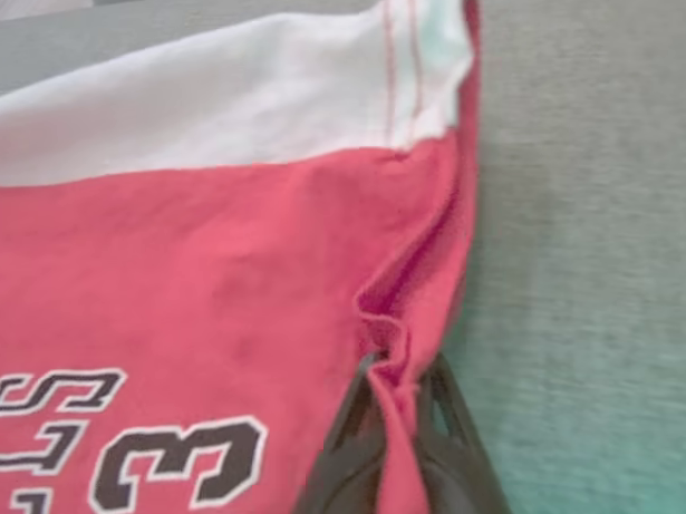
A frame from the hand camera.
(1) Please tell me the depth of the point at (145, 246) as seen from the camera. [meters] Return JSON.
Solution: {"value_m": 0.141}
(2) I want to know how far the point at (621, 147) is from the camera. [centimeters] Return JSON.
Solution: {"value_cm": 13.7}
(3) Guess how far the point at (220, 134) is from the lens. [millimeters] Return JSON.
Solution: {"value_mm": 155}
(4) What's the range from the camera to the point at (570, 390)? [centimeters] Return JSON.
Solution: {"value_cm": 10.1}
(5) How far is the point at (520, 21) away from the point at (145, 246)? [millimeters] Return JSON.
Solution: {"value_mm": 135}
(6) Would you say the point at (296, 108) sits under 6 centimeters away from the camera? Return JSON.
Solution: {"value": false}
